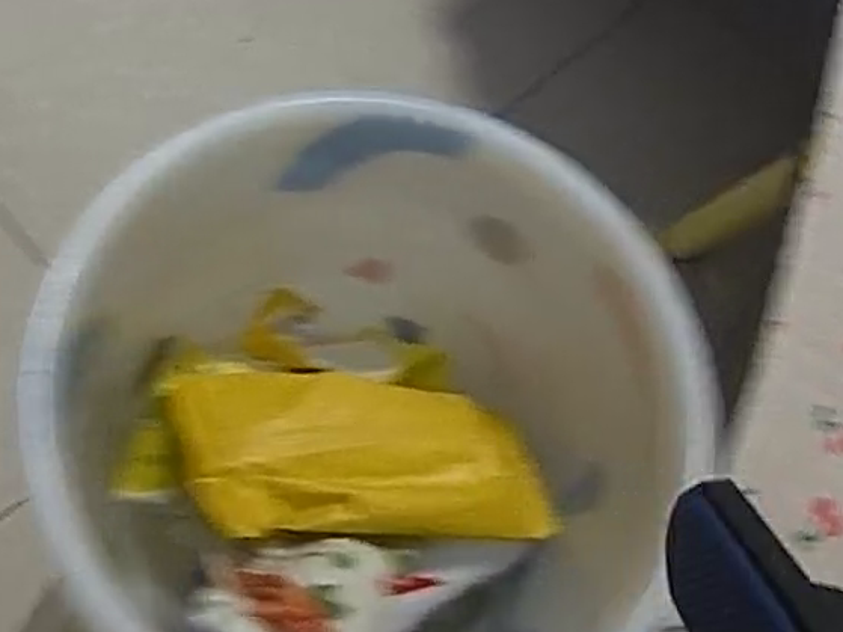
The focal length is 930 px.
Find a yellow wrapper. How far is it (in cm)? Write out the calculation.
Location: (276, 450)
Edge pixels: (180, 455), (527, 453)
Size in the image = sqrt((527 - 180)^2 + (455 - 453)^2) = 347 px
Actual size ≈ 11.5 cm
Distance from the camera = focal length * actual size / size in the image = 930 * 11.5 / 347 = 30.8 cm
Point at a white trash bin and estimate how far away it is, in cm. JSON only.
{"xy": [435, 219], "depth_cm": 30.8}
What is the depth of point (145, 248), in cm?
26.8
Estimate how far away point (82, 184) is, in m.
0.608
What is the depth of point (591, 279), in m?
0.277
